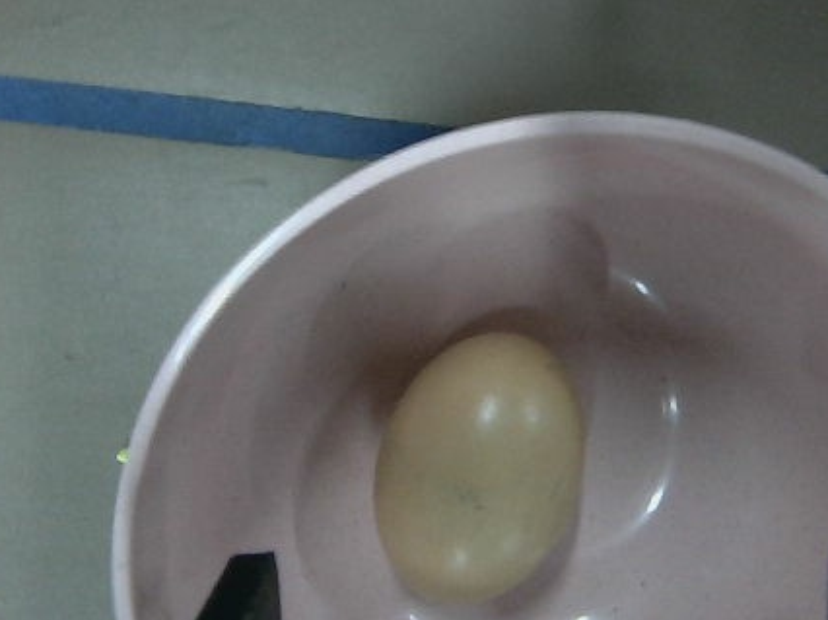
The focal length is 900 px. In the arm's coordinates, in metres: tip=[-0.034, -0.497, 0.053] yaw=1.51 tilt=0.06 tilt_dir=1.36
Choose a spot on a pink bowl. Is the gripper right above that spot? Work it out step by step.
Pink bowl: at (790, 393)
Spot straight below the gripper: (537, 537)
Gap right in the image ~ 0.054 m
Gap up in the image ~ 0.023 m
Image right, in the arm's axes = (cos(yaw), sin(yaw)) = (cos(1.51), sin(1.51)) = (0.061, 0.998)
Image up, in the arm's axes = (-sin(yaw), cos(yaw)) = (-0.998, 0.061)
Move = gap right * image right + gap up * image up = 0.054 * (0.061, 0.998) + 0.023 * (-0.998, 0.061) = (-0.020, 0.055) m
Target = tip + move = (-0.034, -0.497) + (-0.020, 0.055) = (-0.054, -0.442) m
Distance to move = sqrt((-0.020)**2 + 0.055**2) = 0.059 m
Lined up (within 0.02 m)? 0.059 >= 0.02, so no
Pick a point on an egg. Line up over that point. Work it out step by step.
Egg: at (483, 442)
Spot straight below the gripper: (537, 537)
Gap right in the image ~ -0.010 m
Gap up in the image ~ 0.018 m
Image right, in the arm's axes = (cos(yaw), sin(yaw)) = (cos(1.51), sin(1.51)) = (0.061, 0.998)
Image up, in the arm's axes = (-sin(yaw), cos(yaw)) = (-0.998, 0.061)
Move = gap right * image right + gap up * image up = -0.010 * (0.061, 0.998) + 0.018 * (-0.998, 0.061) = (-0.019, -0.009) m
Target = tip + move = (-0.034, -0.497) + (-0.019, -0.009) = (-0.053, -0.506) m
Distance to move = sqrt((-0.019)**2 + (-0.009)**2) = 0.021 m
Lined up to begin with (within 0.02 m)? 0.021 >= 0.02, so no
